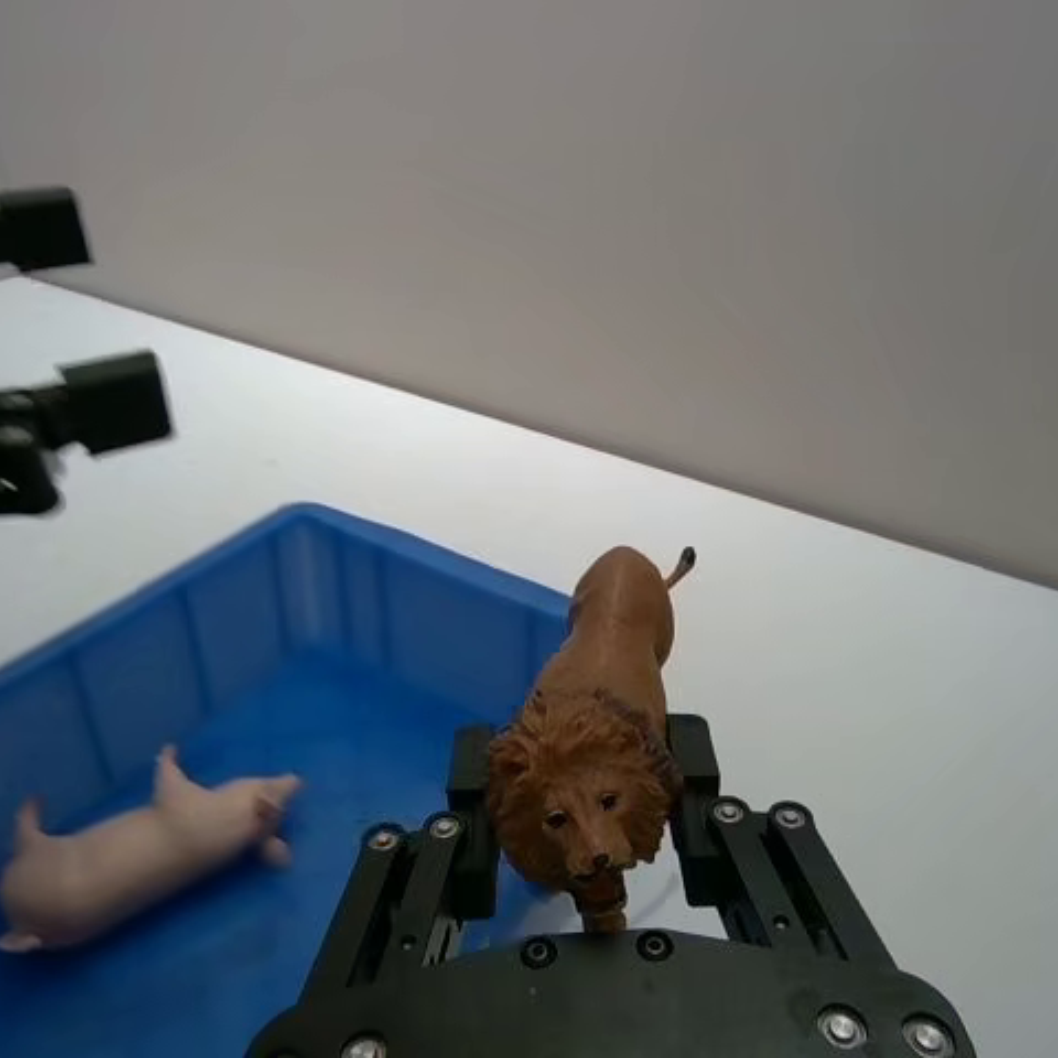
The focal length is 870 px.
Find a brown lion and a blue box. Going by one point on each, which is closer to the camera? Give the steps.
Brown lion: at (602, 730), depth ≈ 14.6 cm
Blue box: at (329, 583), depth ≈ 37.9 cm
Comparison: 14.6 < 37.9
Closer: brown lion
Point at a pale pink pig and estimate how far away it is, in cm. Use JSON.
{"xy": [131, 856], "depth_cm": 27.2}
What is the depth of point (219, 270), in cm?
68.5
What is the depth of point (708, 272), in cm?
49.9
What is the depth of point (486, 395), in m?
0.61
